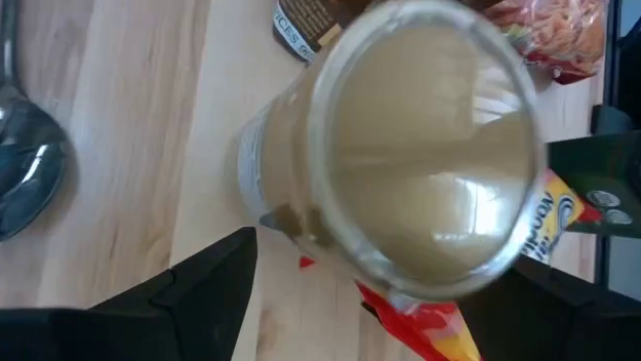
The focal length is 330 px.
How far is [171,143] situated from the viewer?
0.475ft

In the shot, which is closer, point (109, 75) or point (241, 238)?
point (241, 238)

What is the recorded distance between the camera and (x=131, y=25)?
140 mm

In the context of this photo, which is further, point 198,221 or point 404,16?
point 198,221

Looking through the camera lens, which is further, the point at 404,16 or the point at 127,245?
the point at 127,245

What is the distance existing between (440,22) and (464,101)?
16 mm

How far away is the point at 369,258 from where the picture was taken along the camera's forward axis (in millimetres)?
61

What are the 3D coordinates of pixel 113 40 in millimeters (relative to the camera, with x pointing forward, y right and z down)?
(137, -85, -58)

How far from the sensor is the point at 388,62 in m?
0.06

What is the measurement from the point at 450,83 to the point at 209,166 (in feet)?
0.38

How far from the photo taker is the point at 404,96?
0.204ft

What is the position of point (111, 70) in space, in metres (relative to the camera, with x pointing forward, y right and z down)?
(0.137, -0.086, -0.045)

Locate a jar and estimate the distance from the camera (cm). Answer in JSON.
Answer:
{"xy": [404, 150], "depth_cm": 6.2}

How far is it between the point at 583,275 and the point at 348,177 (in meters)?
0.30

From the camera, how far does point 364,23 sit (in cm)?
6.1

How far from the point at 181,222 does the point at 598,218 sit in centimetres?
22.0

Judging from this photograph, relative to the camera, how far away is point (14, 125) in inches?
4.39

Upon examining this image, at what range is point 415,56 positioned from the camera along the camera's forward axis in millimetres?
63
